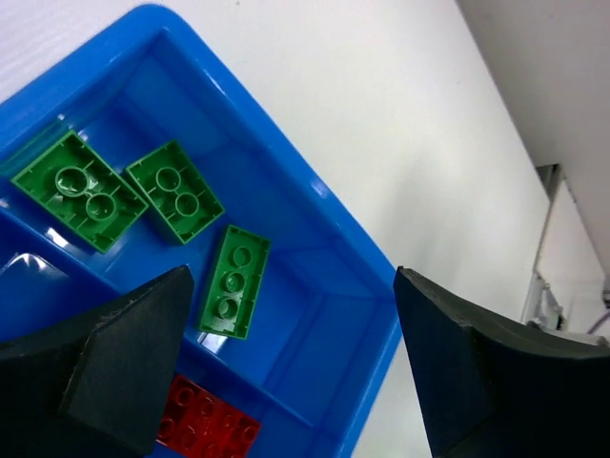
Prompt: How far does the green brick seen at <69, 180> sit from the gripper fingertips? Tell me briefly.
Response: Estimated at 10.4 cm.

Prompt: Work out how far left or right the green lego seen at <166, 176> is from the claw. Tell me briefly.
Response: Probably 6.7 cm left.

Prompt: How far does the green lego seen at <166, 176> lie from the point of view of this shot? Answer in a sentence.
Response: I'd estimate 19.3 cm.

